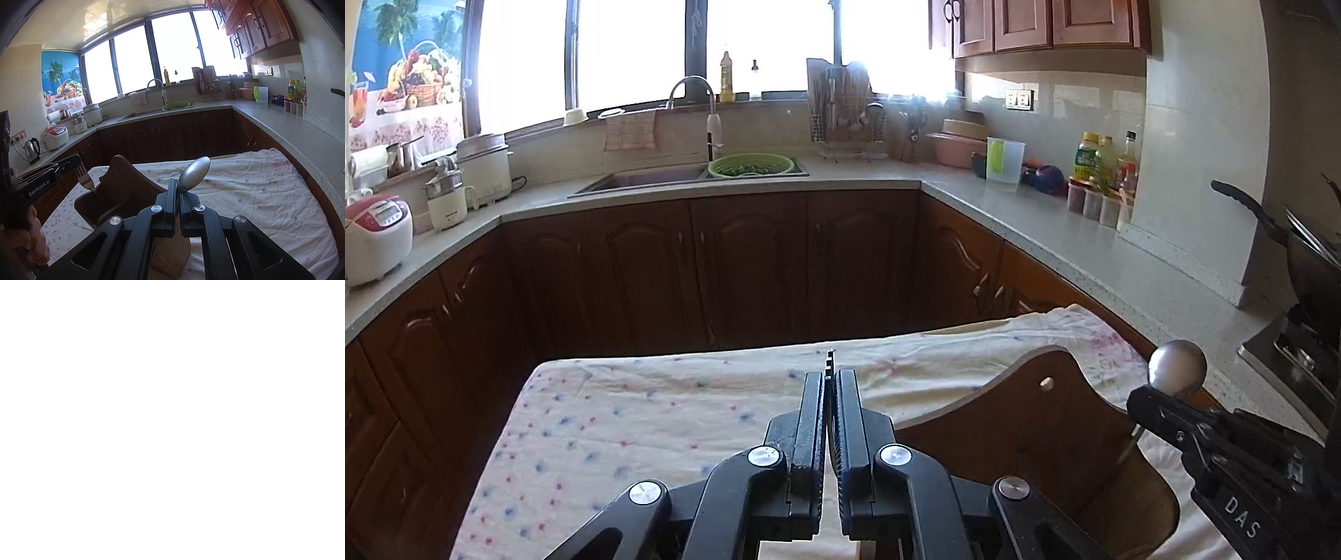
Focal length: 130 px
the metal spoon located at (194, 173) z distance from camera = 0.10 metres
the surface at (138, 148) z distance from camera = 1.36 metres
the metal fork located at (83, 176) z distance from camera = 0.17 metres
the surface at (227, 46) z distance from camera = 1.29 metres
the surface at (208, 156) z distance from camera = 1.27 metres
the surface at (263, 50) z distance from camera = 0.61 metres
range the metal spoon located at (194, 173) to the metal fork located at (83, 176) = 0.17 metres
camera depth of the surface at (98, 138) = 1.33 metres
